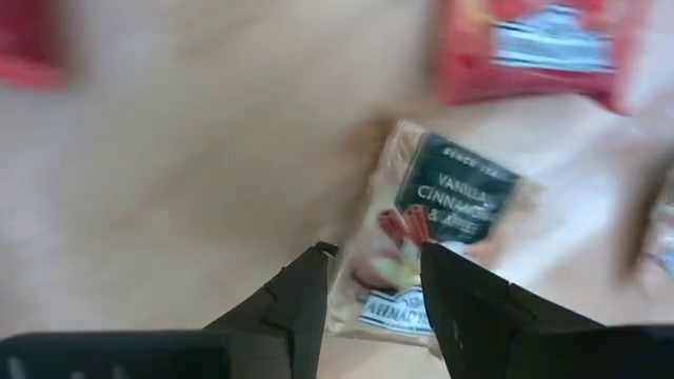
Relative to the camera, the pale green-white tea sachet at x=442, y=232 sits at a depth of 116 mm.
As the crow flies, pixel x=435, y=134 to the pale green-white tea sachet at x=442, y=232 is 34 mm.
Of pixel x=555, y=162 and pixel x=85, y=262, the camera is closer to pixel x=85, y=262.
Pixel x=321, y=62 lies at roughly 88 mm from the camera.
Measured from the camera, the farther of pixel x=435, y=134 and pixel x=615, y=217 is pixel x=615, y=217.
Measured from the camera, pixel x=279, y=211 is 101 mm away.
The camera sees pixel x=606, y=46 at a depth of 98 mm.
